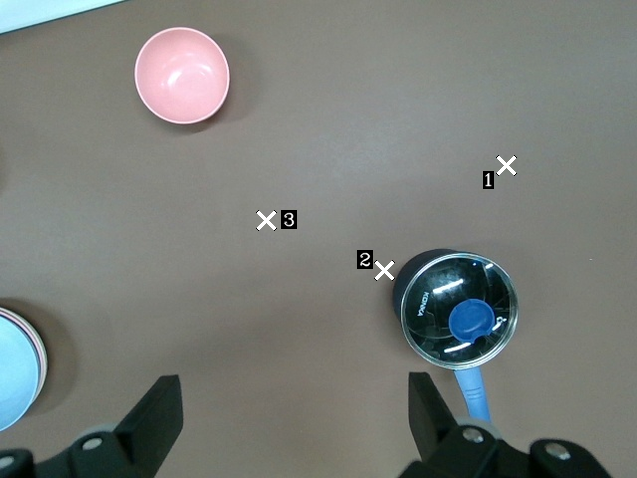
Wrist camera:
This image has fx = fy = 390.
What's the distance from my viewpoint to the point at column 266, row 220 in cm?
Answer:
61.9 cm
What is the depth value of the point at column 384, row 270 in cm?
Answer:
62.9 cm
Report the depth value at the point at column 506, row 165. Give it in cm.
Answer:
61.0 cm
